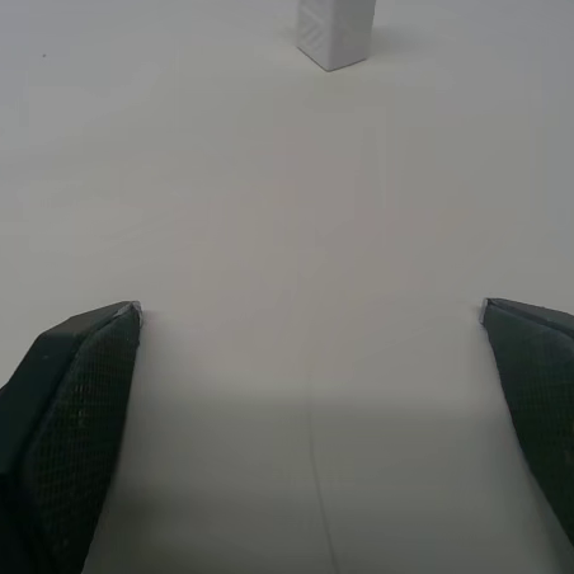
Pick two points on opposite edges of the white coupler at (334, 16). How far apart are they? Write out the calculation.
Physical span ≈ 2.4 cm
Opposite edges: (297, 16), (373, 18)
Apparent span = sqrt((373 - 297)^2 + (18 - 16)^2) = 76 px
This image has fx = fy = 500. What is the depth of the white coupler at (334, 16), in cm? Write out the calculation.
Distance = focal length * physical span / apparent span = 500 * 2.4 / 76 = 15.8 cm
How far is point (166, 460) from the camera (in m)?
0.09
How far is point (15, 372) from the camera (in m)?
0.07
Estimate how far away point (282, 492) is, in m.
0.09
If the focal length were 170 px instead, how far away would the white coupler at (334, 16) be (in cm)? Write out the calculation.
Distance = focal length * physical span / apparent span = 170 * 2.4 / 76 = 5.4 cm
